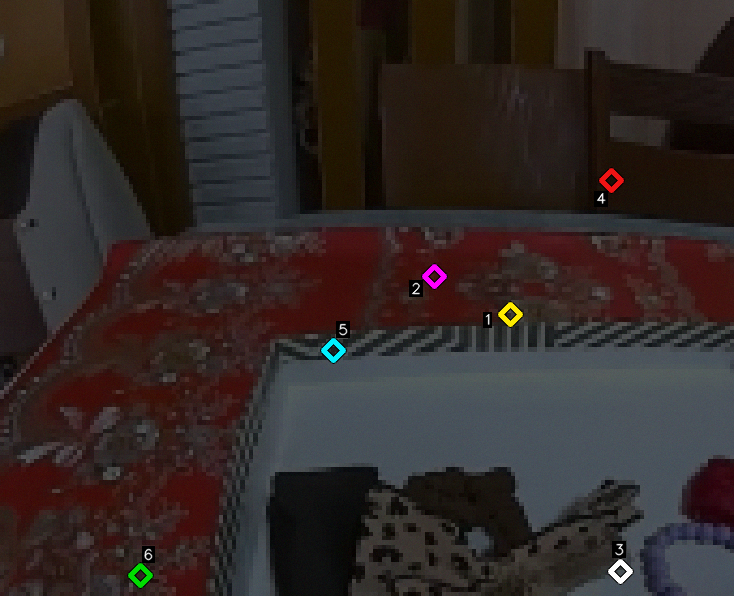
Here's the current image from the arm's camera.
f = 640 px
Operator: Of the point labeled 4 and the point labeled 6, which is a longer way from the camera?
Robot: point labeled 4
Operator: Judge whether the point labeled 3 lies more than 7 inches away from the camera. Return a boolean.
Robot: true
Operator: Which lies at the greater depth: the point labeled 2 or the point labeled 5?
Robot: point labeled 2
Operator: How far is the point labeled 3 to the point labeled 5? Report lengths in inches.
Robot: 8.9
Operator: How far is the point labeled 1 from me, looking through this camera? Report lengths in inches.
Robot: 19.6
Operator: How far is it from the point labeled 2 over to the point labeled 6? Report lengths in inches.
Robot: 14.3
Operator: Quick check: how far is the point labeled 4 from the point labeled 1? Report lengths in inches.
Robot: 23.4
